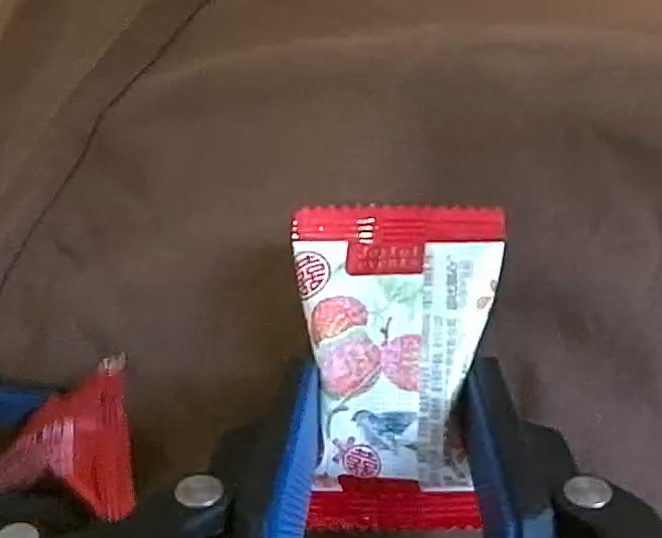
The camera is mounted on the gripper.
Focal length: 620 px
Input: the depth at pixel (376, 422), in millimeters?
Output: 114
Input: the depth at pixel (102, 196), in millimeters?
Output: 196
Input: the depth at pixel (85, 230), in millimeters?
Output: 194
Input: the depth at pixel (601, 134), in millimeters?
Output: 144
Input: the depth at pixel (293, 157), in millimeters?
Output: 175
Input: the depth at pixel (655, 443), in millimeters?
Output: 116
